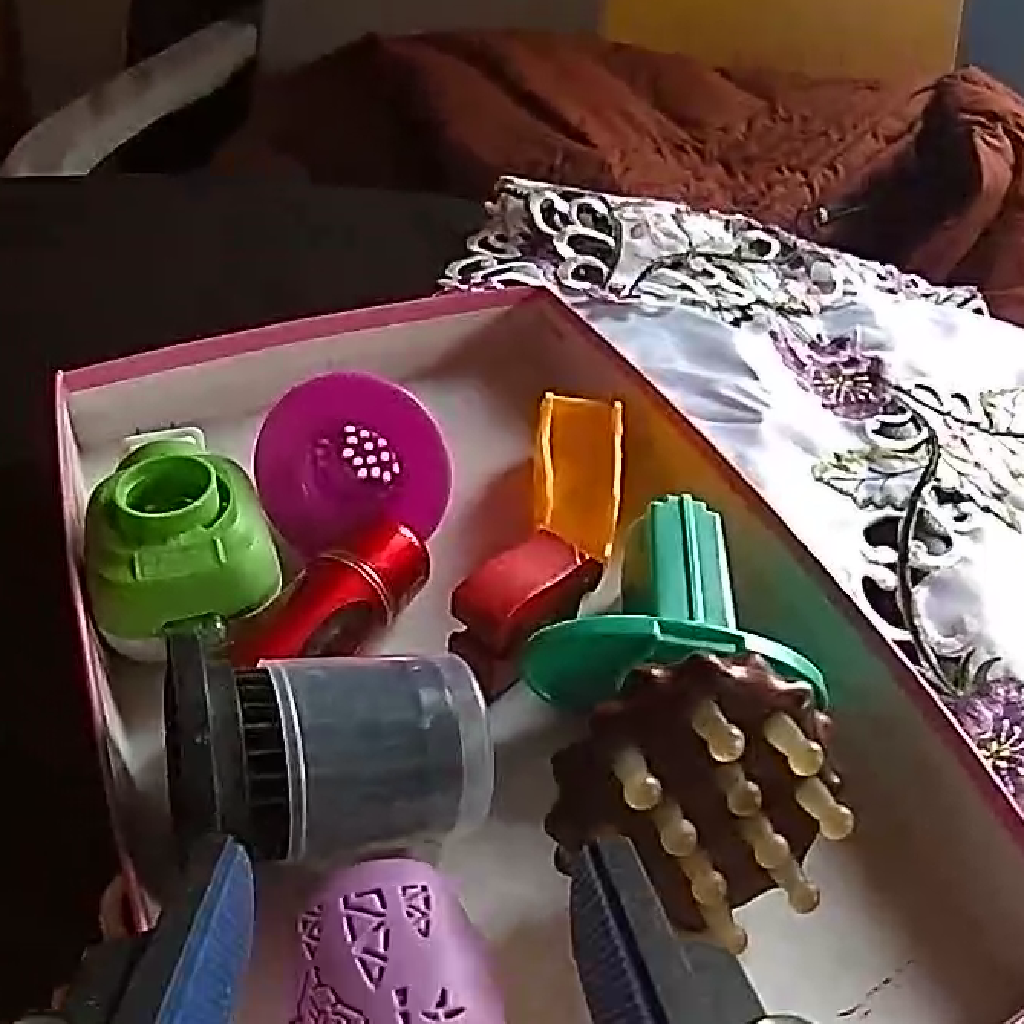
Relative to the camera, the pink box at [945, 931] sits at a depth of 19.2 centimetres.
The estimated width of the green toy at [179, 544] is 4.8 centimetres.
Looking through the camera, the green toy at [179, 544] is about 22.9 centimetres away.
